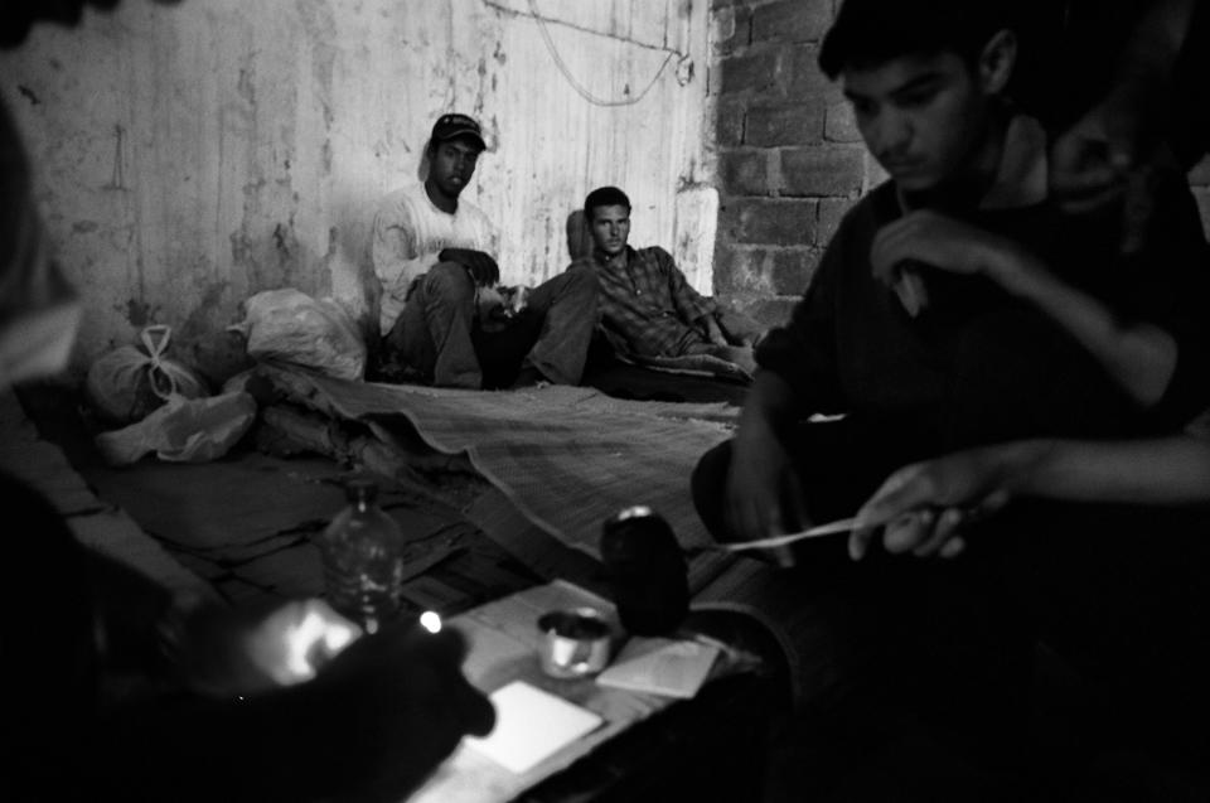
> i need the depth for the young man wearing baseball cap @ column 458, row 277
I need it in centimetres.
339.5 cm
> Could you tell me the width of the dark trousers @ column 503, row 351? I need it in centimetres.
36.1 cm
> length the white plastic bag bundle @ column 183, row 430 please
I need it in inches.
14.7 in
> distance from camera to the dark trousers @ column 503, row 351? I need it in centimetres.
349.3 cm
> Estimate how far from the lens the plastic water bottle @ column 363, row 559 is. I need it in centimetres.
170.5 cm
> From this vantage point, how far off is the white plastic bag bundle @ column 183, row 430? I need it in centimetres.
281.4 cm
